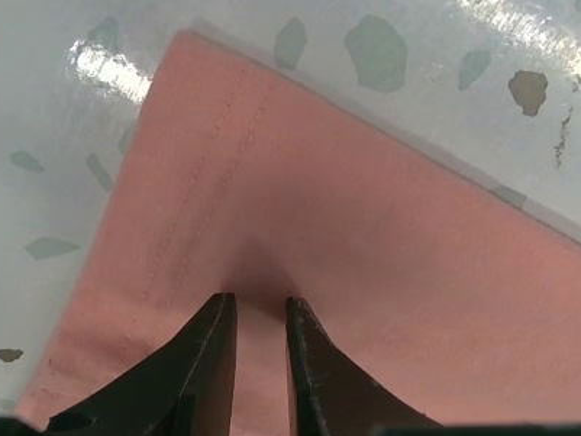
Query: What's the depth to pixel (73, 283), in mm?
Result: Its depth is about 159 mm.
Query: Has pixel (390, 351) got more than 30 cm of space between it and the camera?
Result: no
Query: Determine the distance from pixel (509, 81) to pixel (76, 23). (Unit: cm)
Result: That's roughly 10.1 cm.
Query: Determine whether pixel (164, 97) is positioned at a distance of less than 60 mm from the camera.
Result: no
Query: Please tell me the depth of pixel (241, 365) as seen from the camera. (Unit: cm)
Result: It's about 16.6 cm away.
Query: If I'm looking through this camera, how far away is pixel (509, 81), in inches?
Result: 5.1 in from the camera.
